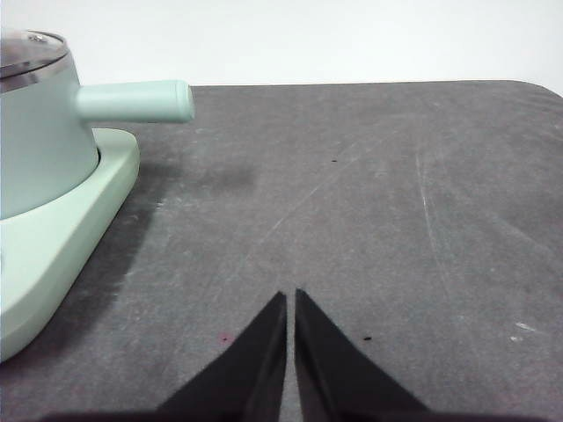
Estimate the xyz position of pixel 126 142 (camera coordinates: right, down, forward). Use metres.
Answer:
(-0.146, -0.060, 0.358)

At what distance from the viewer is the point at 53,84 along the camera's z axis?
0.265 m

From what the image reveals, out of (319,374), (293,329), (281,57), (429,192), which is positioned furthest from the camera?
(281,57)

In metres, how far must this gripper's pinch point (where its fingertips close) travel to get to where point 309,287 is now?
0.166

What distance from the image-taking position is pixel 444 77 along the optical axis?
683mm

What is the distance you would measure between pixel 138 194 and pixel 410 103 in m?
0.420

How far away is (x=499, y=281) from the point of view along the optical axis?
288 mm

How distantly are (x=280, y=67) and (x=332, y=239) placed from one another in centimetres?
43.8

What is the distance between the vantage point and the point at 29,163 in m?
0.263

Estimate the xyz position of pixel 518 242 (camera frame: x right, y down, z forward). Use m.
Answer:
(0.188, 0.027, 0.326)

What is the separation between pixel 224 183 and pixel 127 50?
0.395 m

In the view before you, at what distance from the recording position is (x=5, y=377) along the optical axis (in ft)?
0.750

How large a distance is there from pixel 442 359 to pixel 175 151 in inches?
14.32

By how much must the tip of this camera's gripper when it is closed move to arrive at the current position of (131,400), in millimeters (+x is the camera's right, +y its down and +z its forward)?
(-87, 75, 94)

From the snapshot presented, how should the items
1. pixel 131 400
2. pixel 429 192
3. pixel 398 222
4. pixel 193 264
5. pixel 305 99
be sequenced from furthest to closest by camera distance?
pixel 305 99 > pixel 429 192 > pixel 398 222 > pixel 193 264 > pixel 131 400

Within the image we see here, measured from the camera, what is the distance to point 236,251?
12.58 inches

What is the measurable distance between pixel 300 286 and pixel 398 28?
52.3cm

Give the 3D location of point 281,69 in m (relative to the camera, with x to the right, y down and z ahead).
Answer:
(-0.013, -0.239, 0.675)

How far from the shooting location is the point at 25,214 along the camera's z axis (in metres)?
0.270

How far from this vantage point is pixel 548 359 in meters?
0.236

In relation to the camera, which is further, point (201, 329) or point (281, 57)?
point (281, 57)

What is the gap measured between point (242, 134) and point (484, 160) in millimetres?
290

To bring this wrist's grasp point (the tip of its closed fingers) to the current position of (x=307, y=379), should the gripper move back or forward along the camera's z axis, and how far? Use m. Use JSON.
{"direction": "back", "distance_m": 0.026}

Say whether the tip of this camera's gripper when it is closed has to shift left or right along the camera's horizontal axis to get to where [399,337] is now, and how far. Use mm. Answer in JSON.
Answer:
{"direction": "right", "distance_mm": 69}

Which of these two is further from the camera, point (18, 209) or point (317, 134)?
point (317, 134)

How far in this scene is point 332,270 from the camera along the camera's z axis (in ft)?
0.986

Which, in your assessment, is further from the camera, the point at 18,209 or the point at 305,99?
the point at 305,99
